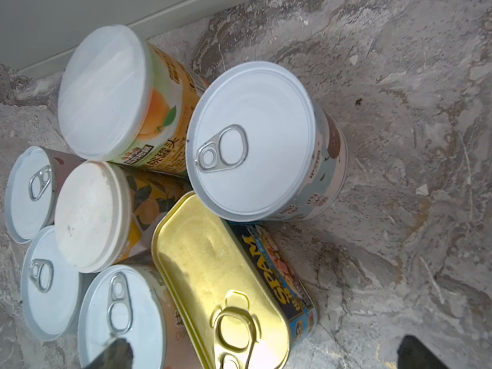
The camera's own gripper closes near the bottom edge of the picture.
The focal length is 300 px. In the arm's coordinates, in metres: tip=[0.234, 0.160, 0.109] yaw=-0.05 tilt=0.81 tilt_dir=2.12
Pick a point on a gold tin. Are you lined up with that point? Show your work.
Gold tin: pixel (242, 300)
Spot straight below the gripper: (342, 298)
Gap right in the image ≈ -0.039 m
Gap up in the image ≈ 0.004 m
Image right, in the arm's axes = (cos(yaw), sin(yaw)) = (cos(-0.05), sin(-0.05)) = (0.999, -0.050)
Image up, in the arm's axes = (-sin(yaw), cos(yaw)) = (0.050, 0.999)
Move = gap right * image right + gap up * image up = -0.039 * (0.999, -0.050) + 0.004 * (0.050, 0.999) = (-0.039, 0.006) m
Goal = tip + move = (0.234, 0.160) + (-0.039, 0.006) = (0.195, 0.166) m
Distance to move = sqrt((-0.039)^2 + 0.006^2) = 0.039 m
Lined up (within 0.02 m)? 0.039 >= 0.02, so no
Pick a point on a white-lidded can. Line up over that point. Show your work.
White-lidded can: pixel (266, 146)
Spot straight below the gripper: (342, 298)
Gap right in the image ≈ -0.017 m
Gap up in the image ≈ 0.074 m
Image right, in the arm's axes = (cos(yaw), sin(yaw)) = (cos(-0.05), sin(-0.05)) = (0.999, -0.050)
Image up, in the arm's axes = (-sin(yaw), cos(yaw)) = (0.050, 0.999)
Move = gap right * image right + gap up * image up = -0.017 * (0.999, -0.050) + 0.074 * (0.050, 0.999) = (-0.013, 0.075) m
Goal = tip + move = (0.234, 0.160) + (-0.013, 0.075) = (0.221, 0.235) m
Distance to move = sqrt((-0.013)^2 + 0.075^2) = 0.076 m
Lined up to begin with (within 0.02 m)? 0.076 >= 0.02, so no
